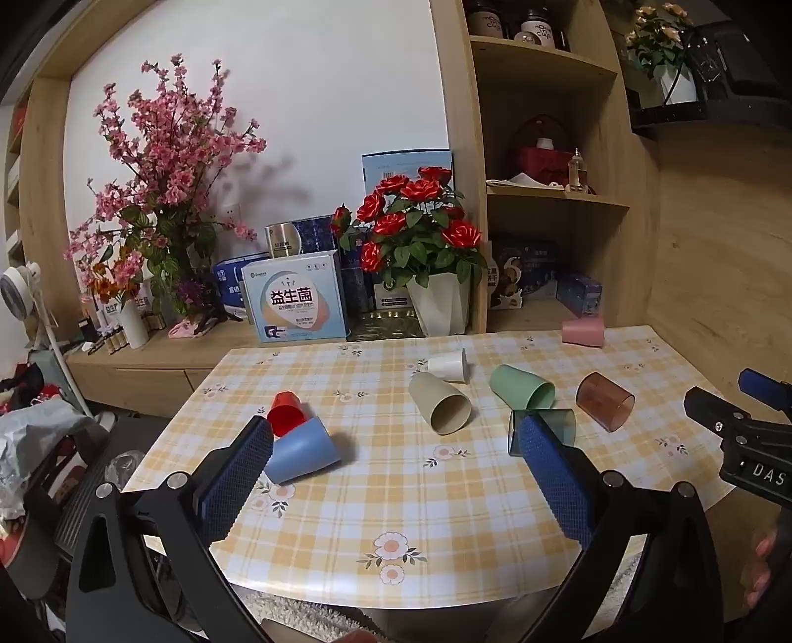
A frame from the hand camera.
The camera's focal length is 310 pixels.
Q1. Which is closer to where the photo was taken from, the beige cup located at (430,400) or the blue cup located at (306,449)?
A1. the blue cup

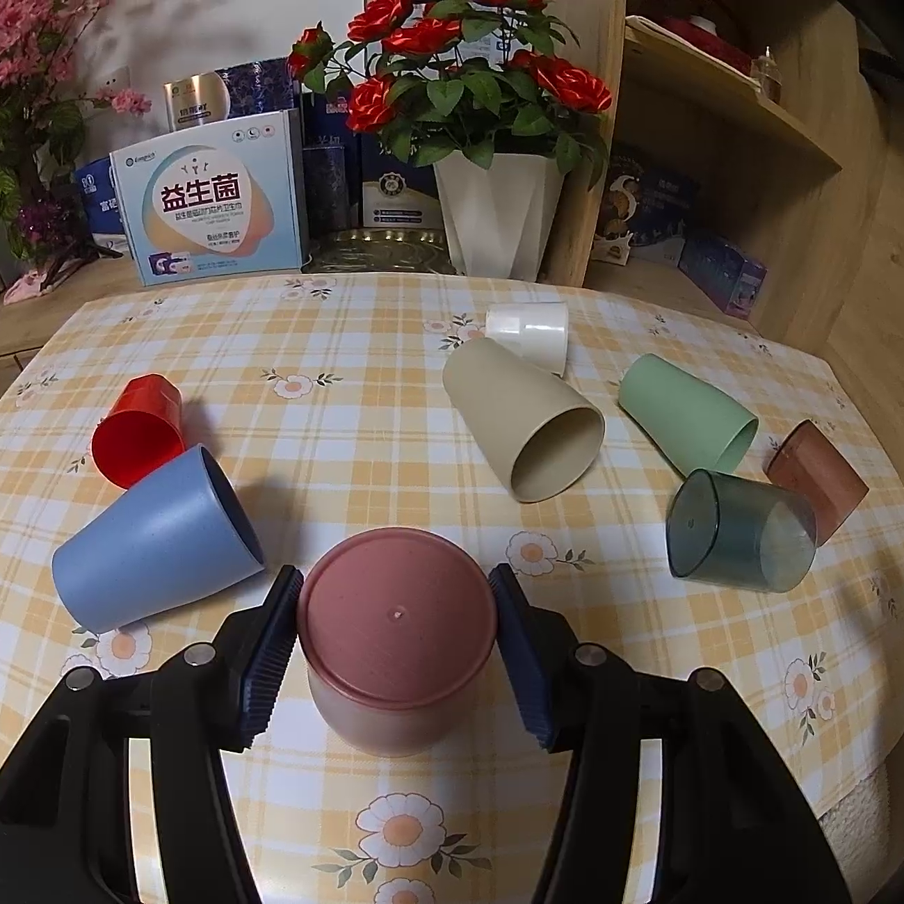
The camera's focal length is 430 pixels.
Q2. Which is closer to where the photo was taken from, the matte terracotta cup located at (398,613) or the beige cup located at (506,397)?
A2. the matte terracotta cup

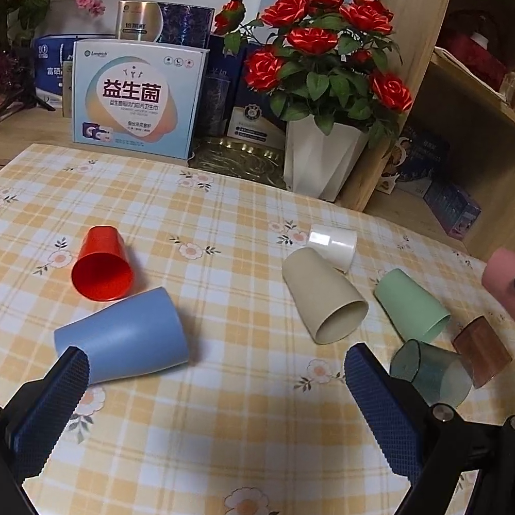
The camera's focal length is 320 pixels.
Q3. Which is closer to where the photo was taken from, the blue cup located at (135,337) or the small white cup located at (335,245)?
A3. the blue cup

